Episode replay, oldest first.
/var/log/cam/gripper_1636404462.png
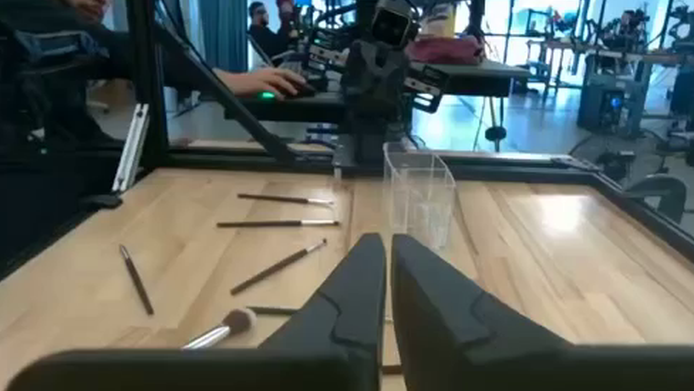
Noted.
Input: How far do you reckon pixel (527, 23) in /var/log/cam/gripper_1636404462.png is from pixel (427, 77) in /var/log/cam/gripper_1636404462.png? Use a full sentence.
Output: The distance separating pixel (527, 23) in /var/log/cam/gripper_1636404462.png and pixel (427, 77) in /var/log/cam/gripper_1636404462.png is roughly 449.8 centimeters.
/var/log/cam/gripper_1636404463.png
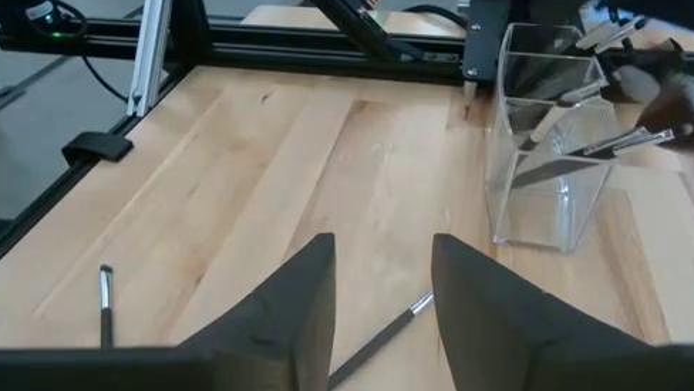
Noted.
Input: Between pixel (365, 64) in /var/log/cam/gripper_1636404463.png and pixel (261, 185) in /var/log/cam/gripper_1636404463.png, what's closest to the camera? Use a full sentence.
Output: Depth-wise, of pixel (365, 64) in /var/log/cam/gripper_1636404463.png and pixel (261, 185) in /var/log/cam/gripper_1636404463.png, the nearer is pixel (261, 185) in /var/log/cam/gripper_1636404463.png.
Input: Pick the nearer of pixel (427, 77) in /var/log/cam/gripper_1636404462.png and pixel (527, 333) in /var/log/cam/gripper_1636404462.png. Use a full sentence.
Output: Comparing how far pixel (427, 77) in /var/log/cam/gripper_1636404462.png and pixel (527, 333) in /var/log/cam/gripper_1636404462.png are from the camera, the nearer is pixel (527, 333) in /var/log/cam/gripper_1636404462.png.
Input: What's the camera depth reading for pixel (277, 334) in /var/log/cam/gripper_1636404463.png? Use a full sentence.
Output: Pixel (277, 334) in /var/log/cam/gripper_1636404463.png sits 6.1 centimeters from the camera.
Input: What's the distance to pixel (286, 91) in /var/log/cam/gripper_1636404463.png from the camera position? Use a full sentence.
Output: The photo places pixel (286, 91) in /var/log/cam/gripper_1636404463.png at a depth of 46.4 centimeters.
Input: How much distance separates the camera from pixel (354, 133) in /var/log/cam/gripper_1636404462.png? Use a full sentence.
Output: The distance from the camera to pixel (354, 133) in /var/log/cam/gripper_1636404462.png is 75.2 centimeters.
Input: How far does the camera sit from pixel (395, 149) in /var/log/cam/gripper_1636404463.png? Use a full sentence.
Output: The distance between the camera and pixel (395, 149) in /var/log/cam/gripper_1636404463.png comes out to 38.6 centimeters.
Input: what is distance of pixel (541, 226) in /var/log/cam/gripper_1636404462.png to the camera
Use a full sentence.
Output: Relative to the camera, pixel (541, 226) in /var/log/cam/gripper_1636404462.png sits at a depth of 59.7 centimeters.
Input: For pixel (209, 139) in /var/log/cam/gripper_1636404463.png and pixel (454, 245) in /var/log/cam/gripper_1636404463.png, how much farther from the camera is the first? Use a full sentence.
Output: Behind pixel (454, 245) in /var/log/cam/gripper_1636404463.png, at a greater camera distance, sits pixel (209, 139) in /var/log/cam/gripper_1636404463.png, by 31.3 centimeters.
